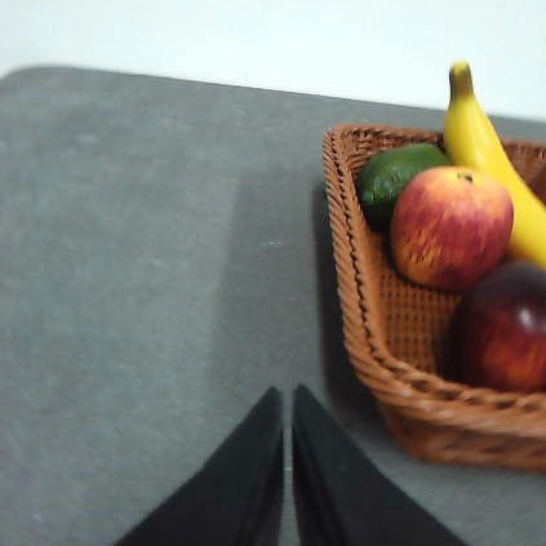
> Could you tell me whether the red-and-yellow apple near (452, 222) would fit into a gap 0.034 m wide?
no
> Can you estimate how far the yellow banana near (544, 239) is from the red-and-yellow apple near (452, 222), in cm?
7.2
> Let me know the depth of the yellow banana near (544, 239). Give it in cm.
35.8
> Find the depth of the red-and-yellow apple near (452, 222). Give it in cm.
32.5
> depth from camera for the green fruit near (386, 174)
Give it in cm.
38.7
